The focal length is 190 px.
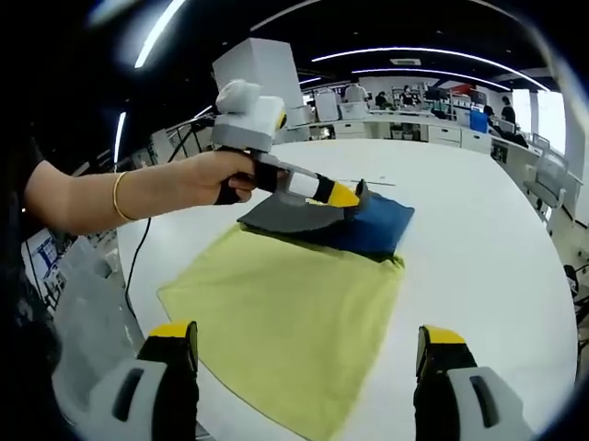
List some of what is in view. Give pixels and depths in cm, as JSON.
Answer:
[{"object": "T-shirt", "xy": [354, 225], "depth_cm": 32.6}]

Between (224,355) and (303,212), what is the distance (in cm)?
30.1

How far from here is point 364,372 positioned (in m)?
0.145

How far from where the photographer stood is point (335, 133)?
216.0cm

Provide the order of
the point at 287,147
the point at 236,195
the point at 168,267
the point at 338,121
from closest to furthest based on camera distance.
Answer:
the point at 236,195 → the point at 168,267 → the point at 287,147 → the point at 338,121

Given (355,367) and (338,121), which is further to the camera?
(338,121)

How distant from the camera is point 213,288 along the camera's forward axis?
0.905ft

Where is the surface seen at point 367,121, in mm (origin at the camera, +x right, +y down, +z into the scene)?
(741, -1356, 1893)

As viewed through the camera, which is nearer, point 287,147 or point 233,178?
point 233,178

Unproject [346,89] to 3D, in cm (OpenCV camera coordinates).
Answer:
(96.8, -340.2, 342.9)

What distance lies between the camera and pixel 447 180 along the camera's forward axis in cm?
41.1

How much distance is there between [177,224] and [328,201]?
1.783ft

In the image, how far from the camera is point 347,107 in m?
1.937

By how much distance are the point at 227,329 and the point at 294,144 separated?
3.793ft

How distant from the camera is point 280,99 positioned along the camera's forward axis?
0.163 metres

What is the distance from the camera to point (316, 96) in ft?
6.595

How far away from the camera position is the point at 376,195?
397 millimetres

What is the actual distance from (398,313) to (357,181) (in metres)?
0.379
